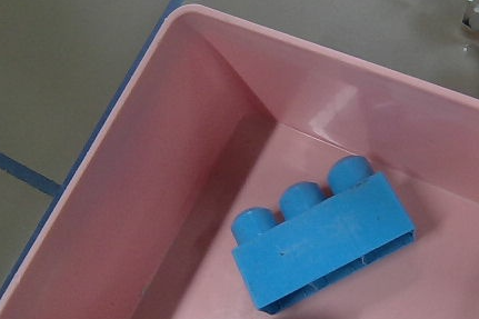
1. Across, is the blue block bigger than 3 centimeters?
Yes.
